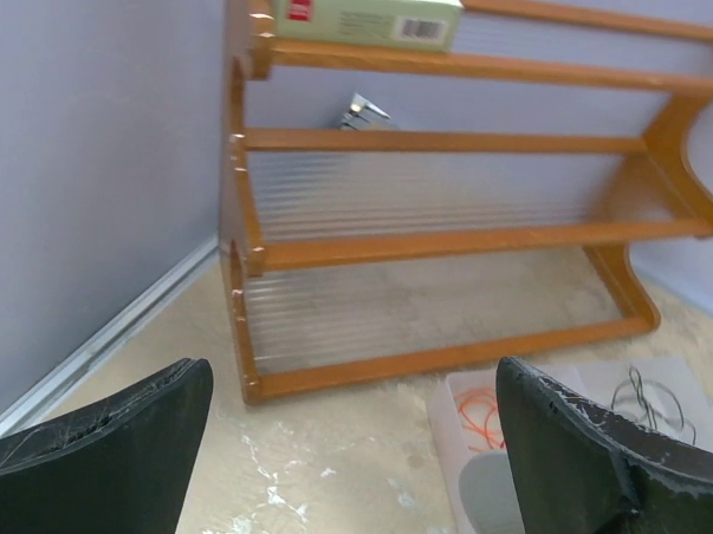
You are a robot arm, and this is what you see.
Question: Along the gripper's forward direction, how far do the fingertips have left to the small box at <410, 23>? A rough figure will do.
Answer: To be level with the small box at <410, 23>, the gripper must still advance 0.23 meters.

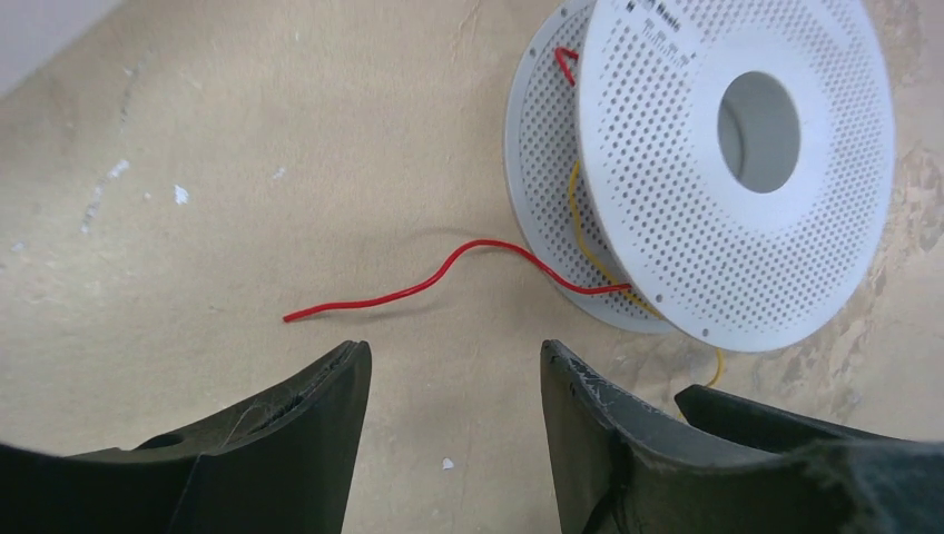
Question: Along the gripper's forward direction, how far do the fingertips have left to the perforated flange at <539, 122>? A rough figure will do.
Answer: To be level with the perforated flange at <539, 122>, the gripper must still advance 0.14 meters.

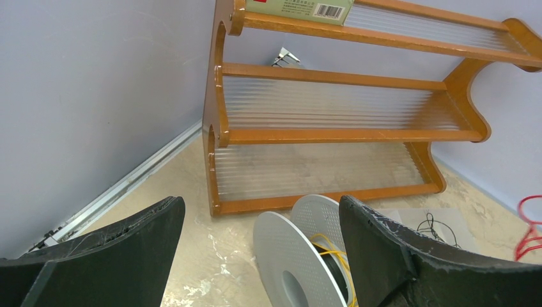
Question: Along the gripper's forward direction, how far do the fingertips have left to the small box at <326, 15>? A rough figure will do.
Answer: To be level with the small box at <326, 15>, the gripper must still advance 0.22 meters.

